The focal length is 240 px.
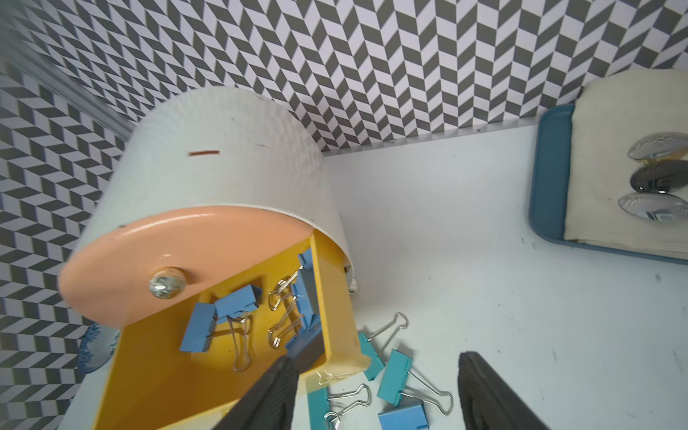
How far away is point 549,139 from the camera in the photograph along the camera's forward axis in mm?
348

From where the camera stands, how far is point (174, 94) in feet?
1.57

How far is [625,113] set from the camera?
0.31 meters

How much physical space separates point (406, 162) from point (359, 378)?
318mm

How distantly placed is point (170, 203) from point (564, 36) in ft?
1.52

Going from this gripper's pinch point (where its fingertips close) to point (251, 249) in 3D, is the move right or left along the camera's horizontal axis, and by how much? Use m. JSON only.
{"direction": "left", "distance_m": 0.091}

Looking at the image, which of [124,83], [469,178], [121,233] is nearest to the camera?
[121,233]

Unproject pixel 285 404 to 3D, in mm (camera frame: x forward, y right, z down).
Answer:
(81, -25, 57)

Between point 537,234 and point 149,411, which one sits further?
point 537,234

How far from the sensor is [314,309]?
214 mm

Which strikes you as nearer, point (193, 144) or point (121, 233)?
point (121, 233)

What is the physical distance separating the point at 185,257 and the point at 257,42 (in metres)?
0.34

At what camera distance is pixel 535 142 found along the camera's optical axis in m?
0.36

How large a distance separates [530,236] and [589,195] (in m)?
0.08

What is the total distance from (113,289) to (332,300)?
6.80 inches

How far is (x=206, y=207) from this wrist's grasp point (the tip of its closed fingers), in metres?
0.14

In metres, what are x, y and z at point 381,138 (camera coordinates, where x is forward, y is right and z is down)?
(0.484, 0.048, -0.160)

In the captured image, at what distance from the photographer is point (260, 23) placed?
1.138 ft

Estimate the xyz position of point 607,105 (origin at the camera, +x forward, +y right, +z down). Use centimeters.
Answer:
(31.5, 32.7, -14.6)

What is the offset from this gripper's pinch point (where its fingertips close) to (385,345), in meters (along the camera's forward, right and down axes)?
(0.208, 0.028, 0.091)

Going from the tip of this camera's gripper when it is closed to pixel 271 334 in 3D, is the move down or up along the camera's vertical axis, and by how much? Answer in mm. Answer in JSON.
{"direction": "down", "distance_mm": 56}

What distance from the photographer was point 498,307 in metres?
0.28

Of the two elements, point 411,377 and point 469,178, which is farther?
point 469,178

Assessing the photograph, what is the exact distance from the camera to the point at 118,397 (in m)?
0.21

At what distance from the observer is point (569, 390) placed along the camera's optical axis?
230 mm

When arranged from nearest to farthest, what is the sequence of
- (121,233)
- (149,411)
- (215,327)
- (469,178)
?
(121,233)
(149,411)
(215,327)
(469,178)

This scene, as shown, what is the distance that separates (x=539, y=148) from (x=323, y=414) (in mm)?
442
